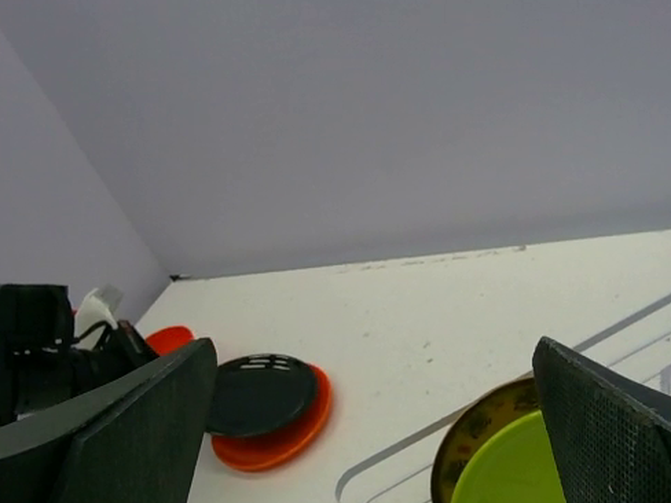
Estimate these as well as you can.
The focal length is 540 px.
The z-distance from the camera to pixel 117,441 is 96mm.
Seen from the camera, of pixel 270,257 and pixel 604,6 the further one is pixel 270,257.
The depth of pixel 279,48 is 702mm.
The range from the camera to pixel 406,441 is 520mm.
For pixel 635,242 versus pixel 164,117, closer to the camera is pixel 635,242.
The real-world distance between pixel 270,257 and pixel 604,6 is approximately 621mm.
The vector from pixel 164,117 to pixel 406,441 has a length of 601mm.
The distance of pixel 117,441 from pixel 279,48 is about 673mm.
